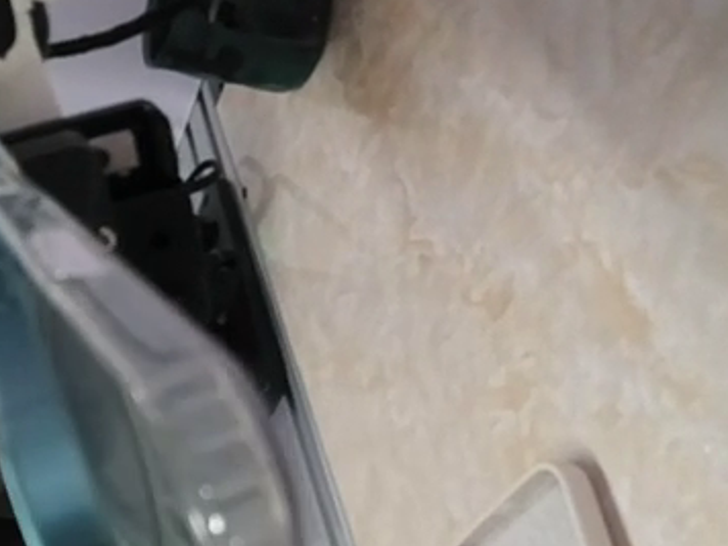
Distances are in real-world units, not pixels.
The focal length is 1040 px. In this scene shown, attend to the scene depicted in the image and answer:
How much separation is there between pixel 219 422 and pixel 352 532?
0.38 m

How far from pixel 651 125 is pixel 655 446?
0.329 feet

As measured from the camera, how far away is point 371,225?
0.49 meters

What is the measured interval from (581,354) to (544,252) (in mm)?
44

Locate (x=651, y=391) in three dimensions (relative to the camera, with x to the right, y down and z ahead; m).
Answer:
(0.086, 0.035, 0.304)

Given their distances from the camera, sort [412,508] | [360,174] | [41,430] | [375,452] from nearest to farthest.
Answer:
1. [41,430]
2. [412,508]
3. [375,452]
4. [360,174]

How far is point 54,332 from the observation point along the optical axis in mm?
113

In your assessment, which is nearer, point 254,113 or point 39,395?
point 39,395

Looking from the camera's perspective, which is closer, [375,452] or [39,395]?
[39,395]

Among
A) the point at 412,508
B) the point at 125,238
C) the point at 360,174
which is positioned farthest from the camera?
the point at 360,174

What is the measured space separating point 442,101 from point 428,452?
14.9 centimetres

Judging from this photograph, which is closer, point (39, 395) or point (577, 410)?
point (39, 395)

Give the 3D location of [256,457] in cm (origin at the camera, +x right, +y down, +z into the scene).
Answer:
(-1.0, 1.7, 9.3)

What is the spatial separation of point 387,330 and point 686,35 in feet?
0.64

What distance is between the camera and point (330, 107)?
1.815ft

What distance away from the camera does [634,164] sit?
326 millimetres

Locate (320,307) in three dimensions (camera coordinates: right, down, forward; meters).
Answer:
(-0.022, 0.018, 0.525)

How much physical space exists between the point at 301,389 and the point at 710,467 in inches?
11.17

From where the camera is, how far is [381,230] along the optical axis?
1.570 feet

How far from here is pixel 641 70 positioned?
0.33 m

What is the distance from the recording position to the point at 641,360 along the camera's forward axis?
1.016 ft

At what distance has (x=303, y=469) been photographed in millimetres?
512

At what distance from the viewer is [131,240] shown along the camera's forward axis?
0.853ft
